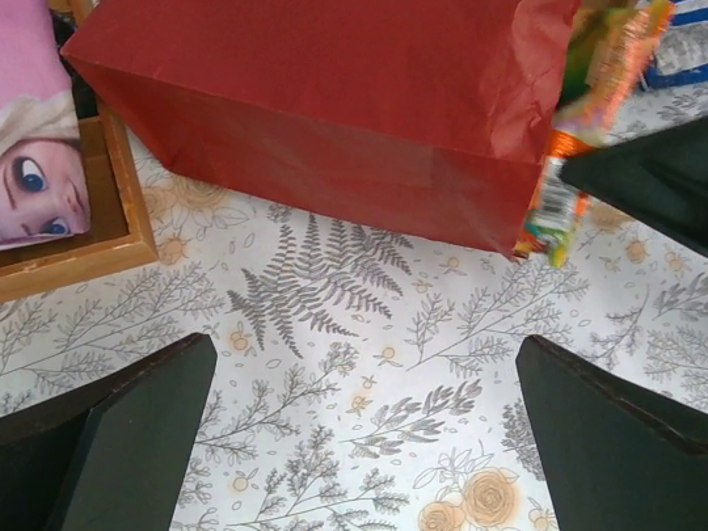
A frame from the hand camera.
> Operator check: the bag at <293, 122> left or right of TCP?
Left.
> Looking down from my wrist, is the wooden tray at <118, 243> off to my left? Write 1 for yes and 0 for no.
1
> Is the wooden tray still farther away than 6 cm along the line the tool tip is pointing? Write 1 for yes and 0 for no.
1
